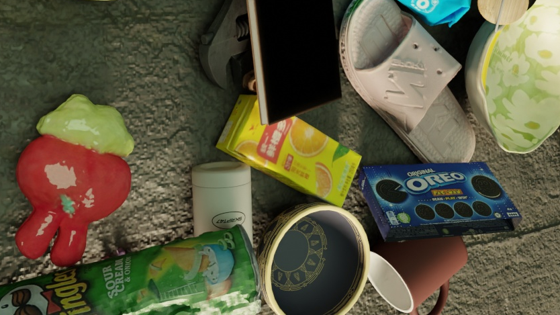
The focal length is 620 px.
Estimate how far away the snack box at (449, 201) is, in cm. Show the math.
Opposite edges: (366, 204), (509, 198)
Physical size ≈ 14.8 cm
Apparent size = √((509 − 366)² + (204 − 198)²) = 143 px
Depth = focal length × physical size / apparent size = 620 × 14.8 / 143 = 64.2 cm
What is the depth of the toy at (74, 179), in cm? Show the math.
Opposite edges: (111, 106), (29, 258)
Physical size ≈ 13.7 cm
Apparent size = √((111 − 29)² + (258 − 106)²) = 173 px
Depth = focal length × physical size / apparent size = 620 × 13.7 / 173 = 49.1 cm
